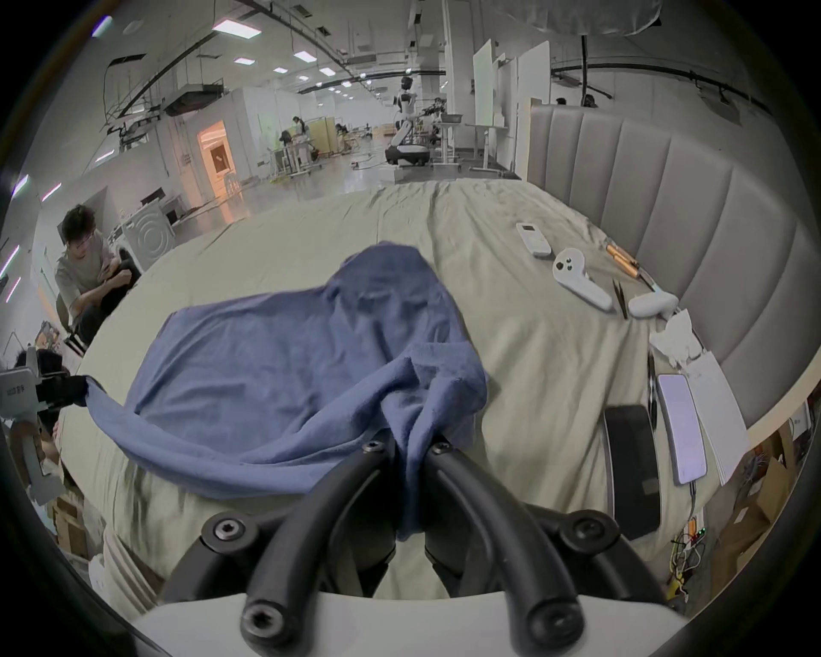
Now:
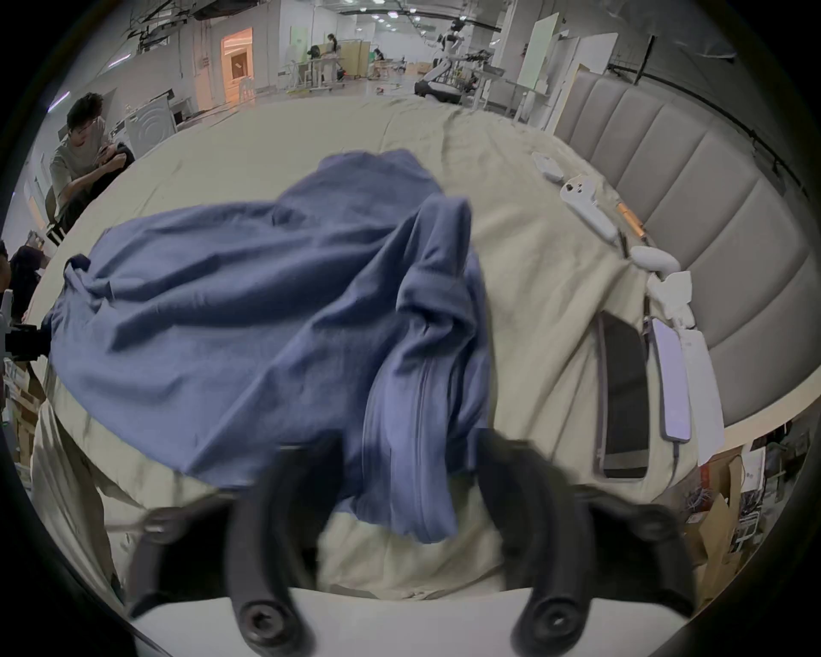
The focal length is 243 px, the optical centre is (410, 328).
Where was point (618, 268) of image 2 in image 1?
[618, 344]
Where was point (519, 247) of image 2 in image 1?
[525, 373]
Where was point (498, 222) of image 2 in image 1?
[503, 351]
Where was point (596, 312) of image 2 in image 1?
[601, 410]
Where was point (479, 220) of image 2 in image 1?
[486, 357]
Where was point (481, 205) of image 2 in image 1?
[484, 335]
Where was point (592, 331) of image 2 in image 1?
[600, 428]
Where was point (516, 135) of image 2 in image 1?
[496, 204]
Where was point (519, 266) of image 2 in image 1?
[527, 397]
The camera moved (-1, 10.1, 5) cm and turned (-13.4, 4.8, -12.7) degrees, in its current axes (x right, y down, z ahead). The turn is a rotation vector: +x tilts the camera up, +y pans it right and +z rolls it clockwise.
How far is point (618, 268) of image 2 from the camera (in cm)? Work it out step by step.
In image 1: (618, 344)
Lens distortion: too large to triangulate
Estimated depth ≈ 25.2 cm
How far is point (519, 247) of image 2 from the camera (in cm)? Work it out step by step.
In image 1: (525, 373)
Lens distortion: too large to triangulate
Estimated depth ≈ 23.2 cm
